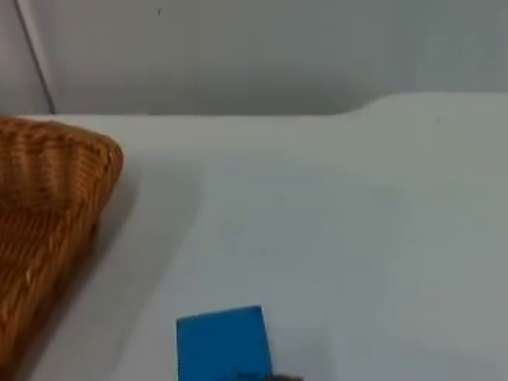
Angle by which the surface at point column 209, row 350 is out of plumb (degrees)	89°
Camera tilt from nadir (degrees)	46°
